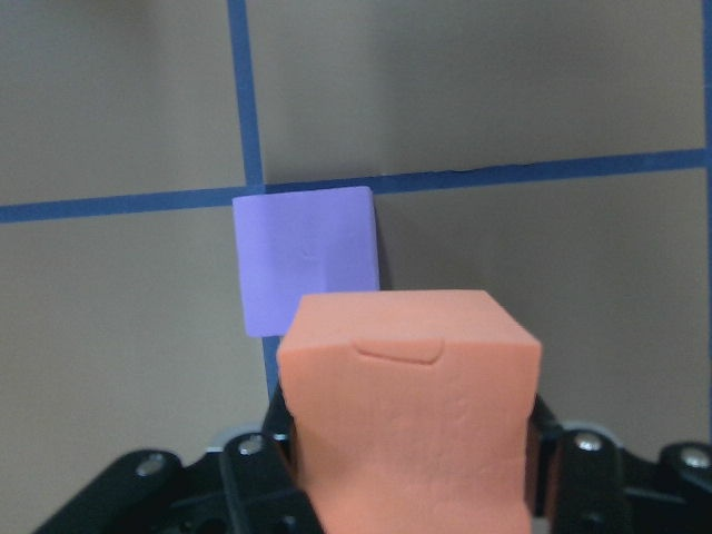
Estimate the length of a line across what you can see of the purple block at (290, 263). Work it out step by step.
Real span ≈ 6.0 cm
Opposite edges: (239, 268), (376, 255)
Apparent span = sqrt((376 - 239)^2 + (268 - 255)^2) = 138 px
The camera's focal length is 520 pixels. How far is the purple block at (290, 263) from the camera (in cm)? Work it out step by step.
Distance from the camera = focal length * real span / apparent span = 520 * 6.0 / 138 = 22.6 cm
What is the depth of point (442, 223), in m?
0.279
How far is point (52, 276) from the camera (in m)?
0.296
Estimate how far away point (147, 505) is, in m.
0.093
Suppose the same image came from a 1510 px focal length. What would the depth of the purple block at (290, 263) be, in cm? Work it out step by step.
Distance from the camera = focal length * real span / apparent span = 1510 * 6.0 / 138 = 65.7 cm
